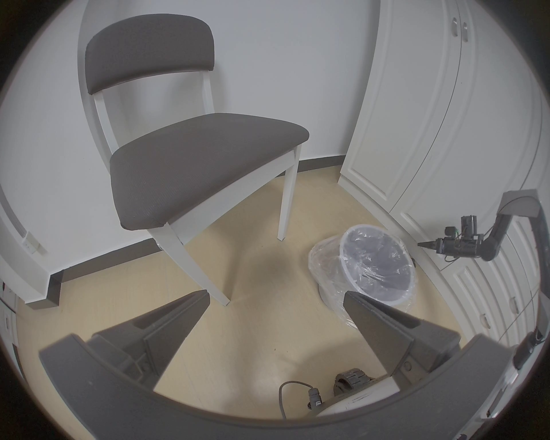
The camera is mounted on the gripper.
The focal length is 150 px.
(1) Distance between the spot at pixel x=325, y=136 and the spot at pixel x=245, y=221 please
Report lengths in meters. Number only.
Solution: 0.767
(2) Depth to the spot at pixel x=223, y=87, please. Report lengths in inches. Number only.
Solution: 18.2
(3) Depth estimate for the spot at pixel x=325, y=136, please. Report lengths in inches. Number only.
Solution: 34.6
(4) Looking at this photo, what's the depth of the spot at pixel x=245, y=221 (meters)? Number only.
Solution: 0.684
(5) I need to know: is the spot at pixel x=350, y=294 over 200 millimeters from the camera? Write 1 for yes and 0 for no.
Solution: 0
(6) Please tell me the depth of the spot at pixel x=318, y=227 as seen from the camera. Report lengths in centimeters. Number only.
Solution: 69.1
